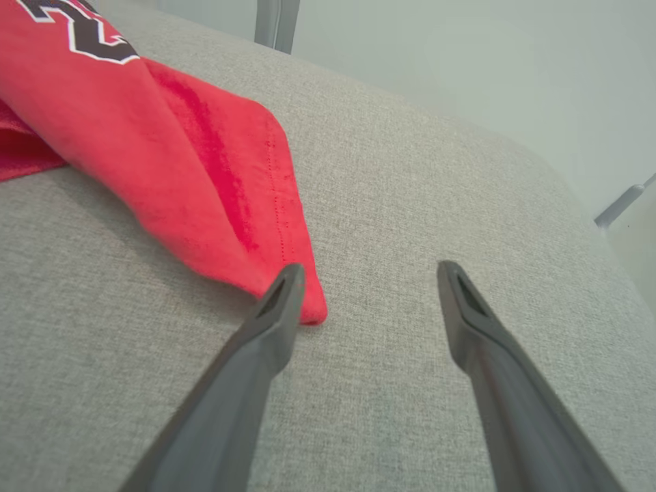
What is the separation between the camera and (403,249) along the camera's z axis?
20.4cm

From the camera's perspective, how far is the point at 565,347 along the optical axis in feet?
0.639

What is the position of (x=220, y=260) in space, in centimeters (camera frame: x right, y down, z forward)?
(-4.4, 0.6, 14.1)

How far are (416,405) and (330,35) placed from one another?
642 millimetres

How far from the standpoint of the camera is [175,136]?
0.554 ft

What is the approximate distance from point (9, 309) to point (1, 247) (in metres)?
0.030

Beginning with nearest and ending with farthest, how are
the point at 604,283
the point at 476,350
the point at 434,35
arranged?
1. the point at 476,350
2. the point at 604,283
3. the point at 434,35

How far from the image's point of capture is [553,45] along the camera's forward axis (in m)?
0.544

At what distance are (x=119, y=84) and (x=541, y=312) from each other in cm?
27.8

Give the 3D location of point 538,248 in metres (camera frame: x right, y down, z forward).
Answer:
(0.168, 0.002, 0.252)

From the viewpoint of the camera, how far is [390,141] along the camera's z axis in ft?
0.935

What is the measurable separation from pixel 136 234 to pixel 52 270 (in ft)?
0.111

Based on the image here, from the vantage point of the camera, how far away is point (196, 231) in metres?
0.144

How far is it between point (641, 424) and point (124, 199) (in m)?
0.298

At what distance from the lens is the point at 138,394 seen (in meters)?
0.127

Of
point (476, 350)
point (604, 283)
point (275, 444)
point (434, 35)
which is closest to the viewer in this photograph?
point (476, 350)

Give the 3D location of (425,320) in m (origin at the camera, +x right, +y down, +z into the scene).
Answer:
(0.053, 0.040, 0.177)

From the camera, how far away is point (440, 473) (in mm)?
136

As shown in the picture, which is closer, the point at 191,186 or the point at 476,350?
the point at 476,350

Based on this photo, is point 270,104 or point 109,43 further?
point 270,104

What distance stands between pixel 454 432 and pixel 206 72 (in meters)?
0.295

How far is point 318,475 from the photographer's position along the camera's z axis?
12.6 cm

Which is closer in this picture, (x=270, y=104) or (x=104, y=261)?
(x=104, y=261)
